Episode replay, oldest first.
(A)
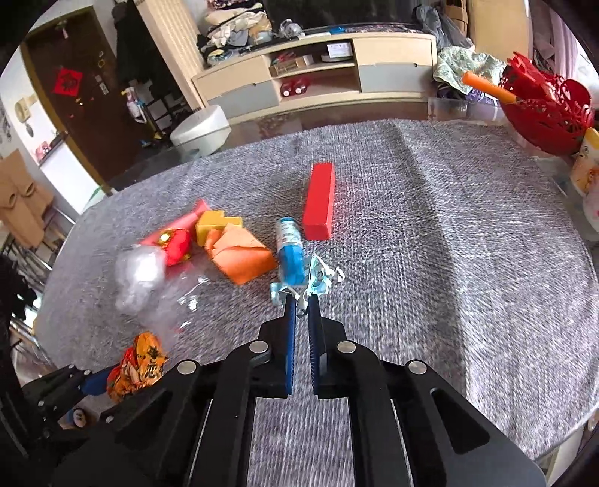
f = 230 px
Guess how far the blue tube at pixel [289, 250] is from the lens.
16.1 centimetres
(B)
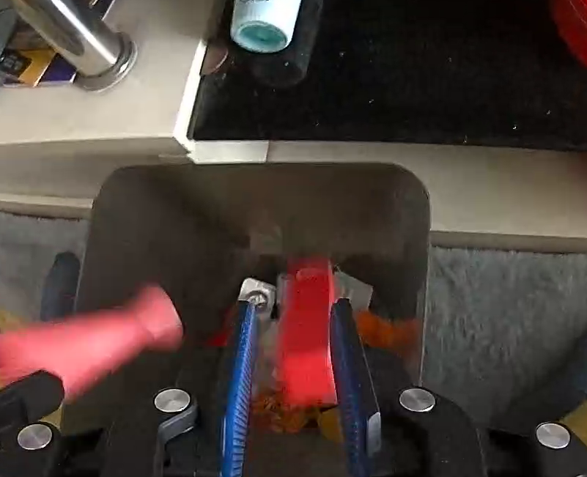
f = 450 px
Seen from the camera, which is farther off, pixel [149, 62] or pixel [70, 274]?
Pixel [70, 274]
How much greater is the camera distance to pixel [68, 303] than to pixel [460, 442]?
41.7 centimetres
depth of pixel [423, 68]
24.3 centimetres
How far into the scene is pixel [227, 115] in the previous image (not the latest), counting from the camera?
128.3 centimetres
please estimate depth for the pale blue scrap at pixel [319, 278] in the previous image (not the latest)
15.2 centimetres
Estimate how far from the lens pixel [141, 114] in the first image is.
147.2 centimetres
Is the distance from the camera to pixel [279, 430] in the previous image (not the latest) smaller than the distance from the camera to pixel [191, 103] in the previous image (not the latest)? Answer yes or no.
Yes
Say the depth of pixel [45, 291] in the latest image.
50.5 centimetres
